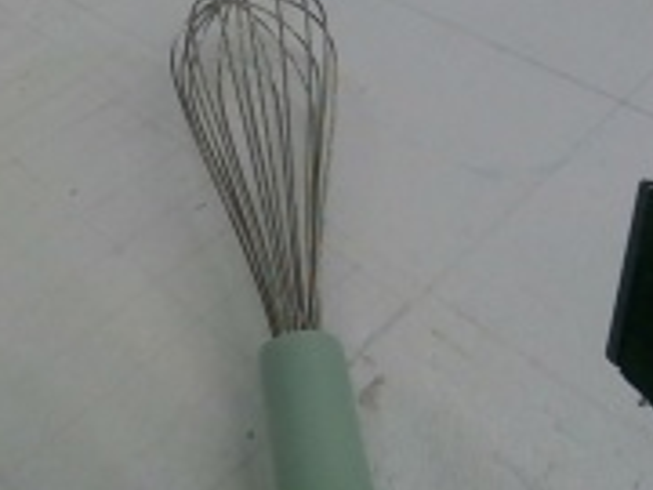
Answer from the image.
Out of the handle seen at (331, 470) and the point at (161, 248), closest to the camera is the handle seen at (331, 470).
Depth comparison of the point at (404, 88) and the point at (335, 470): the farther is the point at (404, 88).
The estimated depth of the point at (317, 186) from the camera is 267 mm.
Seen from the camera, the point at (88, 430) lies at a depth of 204 mm.
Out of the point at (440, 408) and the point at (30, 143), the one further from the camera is the point at (30, 143).
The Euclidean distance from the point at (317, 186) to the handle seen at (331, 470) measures 108 mm.
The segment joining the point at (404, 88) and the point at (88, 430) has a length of 178 mm.
